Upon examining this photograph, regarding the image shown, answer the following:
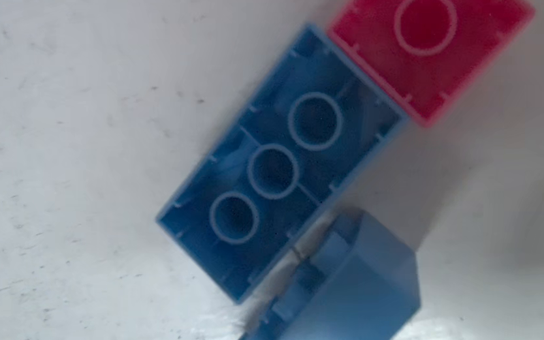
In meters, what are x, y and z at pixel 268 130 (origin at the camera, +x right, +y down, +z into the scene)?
(-0.001, -0.010, 0.112)

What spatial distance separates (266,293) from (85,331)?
0.235ft

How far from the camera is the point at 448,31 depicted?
0.094m

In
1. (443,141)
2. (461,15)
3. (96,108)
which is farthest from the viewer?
(96,108)

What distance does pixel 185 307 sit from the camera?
0.150 meters

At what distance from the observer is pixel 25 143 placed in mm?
154

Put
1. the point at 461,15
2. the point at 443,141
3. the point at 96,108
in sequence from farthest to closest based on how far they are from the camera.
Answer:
the point at 96,108
the point at 443,141
the point at 461,15

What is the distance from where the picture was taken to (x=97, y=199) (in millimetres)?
151

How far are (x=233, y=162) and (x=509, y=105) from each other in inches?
2.91

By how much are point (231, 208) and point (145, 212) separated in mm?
41

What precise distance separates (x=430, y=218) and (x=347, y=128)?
3.9cm

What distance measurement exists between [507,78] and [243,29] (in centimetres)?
7.3

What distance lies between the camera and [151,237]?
0.487 feet

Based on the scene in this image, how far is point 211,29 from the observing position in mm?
130

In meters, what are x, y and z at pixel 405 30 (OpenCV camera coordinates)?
(0.031, -0.030, 0.098)

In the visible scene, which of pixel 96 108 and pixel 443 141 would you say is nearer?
pixel 443 141

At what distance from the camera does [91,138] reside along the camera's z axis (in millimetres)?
147

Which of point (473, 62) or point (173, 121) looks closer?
point (473, 62)

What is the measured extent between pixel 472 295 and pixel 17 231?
15.4 centimetres

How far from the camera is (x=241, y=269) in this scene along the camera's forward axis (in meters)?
0.121

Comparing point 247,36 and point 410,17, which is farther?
point 247,36

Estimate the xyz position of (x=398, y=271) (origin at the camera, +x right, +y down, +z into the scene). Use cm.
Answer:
(3.1, 2.3, 10.5)

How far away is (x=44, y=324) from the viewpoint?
0.549ft
